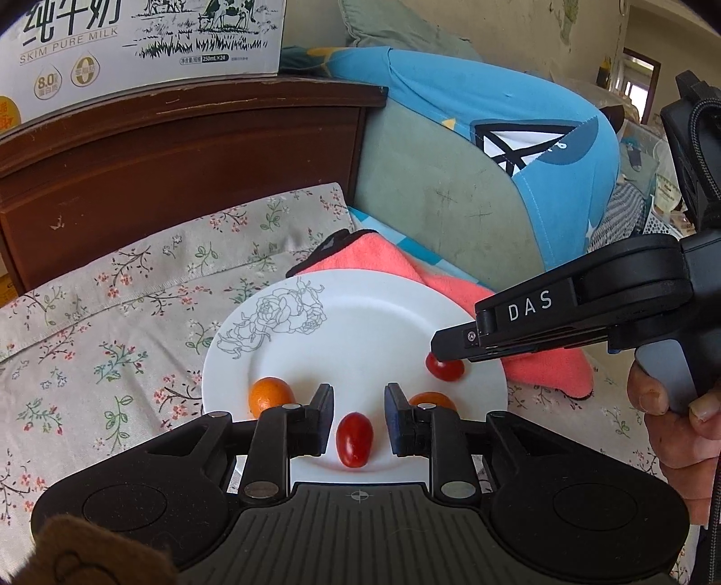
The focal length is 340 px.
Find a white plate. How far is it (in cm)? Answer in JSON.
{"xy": [356, 332], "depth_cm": 25.4}
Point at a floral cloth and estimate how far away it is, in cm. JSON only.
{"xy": [103, 350], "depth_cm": 20.8}
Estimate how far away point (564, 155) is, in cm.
24.7
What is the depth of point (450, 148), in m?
0.337
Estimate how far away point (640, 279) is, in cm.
6.6
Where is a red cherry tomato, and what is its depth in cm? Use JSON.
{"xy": [354, 435], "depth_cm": 16.2}
